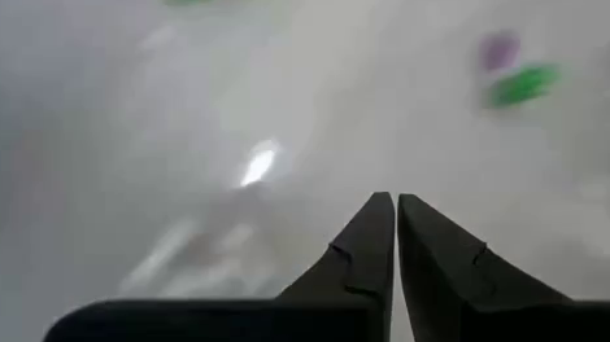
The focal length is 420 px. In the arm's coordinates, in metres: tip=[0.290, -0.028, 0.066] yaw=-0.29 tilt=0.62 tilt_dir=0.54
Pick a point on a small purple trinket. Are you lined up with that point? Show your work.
Small purple trinket: at (500, 48)
Spot straight below the gripper: (308, 200)
Gap right in the image ≈ 0.108 m
Gap up in the image ≈ 0.078 m
Image right, in the arm's axes = (cos(yaw), sin(yaw)) = (cos(-0.29), sin(-0.29)) = (0.958, -0.286)
Image up, in the arm's axes = (-sin(yaw), cos(yaw)) = (0.286, 0.958)
Move = gap right × image right + gap up × image up = 0.108 × (0.958, -0.286) + 0.078 × (0.286, 0.958) = (0.126, 0.044) m
New position = tip + move = (0.290, -0.028) + (0.126, 0.044) = (0.416, 0.016) m
Distance to move = √(0.126² + 0.044²) = 0.133 m
Lined up (within 0.02 m)? 0.133 ≥ 0.02, so no
